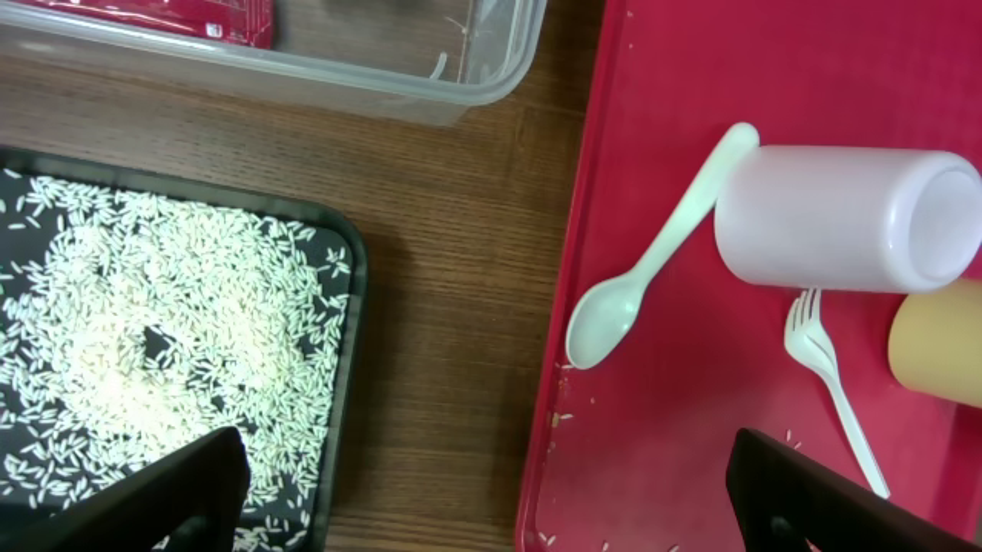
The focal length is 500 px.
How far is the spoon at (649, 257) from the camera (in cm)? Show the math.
Actual size ≈ 15.7 cm
Edge pixels: (569, 358), (753, 128)
Apparent size = √((753 - 569)² + (358 - 128)²) = 295 px
Distance = focal length · actual size / apparent size = 500 · 15.7 / 295 = 26.6 cm
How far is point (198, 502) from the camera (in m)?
0.08
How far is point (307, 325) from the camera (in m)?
0.24
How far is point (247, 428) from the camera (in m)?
0.24
